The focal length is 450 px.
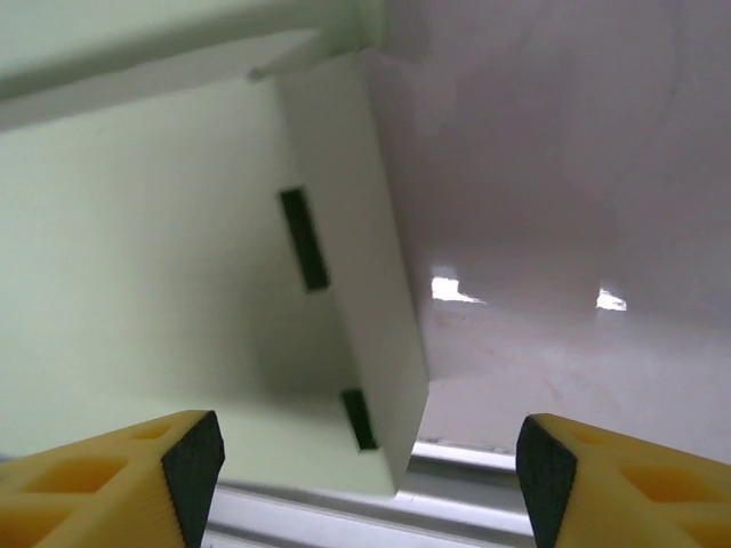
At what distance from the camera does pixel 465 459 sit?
0.489ft

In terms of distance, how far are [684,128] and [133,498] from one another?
12.9cm

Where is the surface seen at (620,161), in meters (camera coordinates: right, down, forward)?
(0.062, -0.027, 0.106)

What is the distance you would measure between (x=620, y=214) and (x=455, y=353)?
0.193 ft

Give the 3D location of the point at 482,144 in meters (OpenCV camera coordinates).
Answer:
(0.030, -0.033, 0.114)

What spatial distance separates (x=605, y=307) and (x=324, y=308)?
0.079 m

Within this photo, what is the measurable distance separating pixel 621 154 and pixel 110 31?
14.6cm

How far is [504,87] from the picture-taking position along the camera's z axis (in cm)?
10.8

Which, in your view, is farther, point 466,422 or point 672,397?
point 466,422

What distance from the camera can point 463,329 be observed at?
13.3cm

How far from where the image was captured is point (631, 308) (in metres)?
0.117

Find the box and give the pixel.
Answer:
[355,287]

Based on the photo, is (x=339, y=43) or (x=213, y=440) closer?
(x=213, y=440)

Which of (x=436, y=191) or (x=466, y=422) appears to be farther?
(x=466, y=422)

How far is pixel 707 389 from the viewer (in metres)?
0.119

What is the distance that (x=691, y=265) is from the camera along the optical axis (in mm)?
110

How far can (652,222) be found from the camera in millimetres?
109

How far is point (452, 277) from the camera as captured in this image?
128 mm
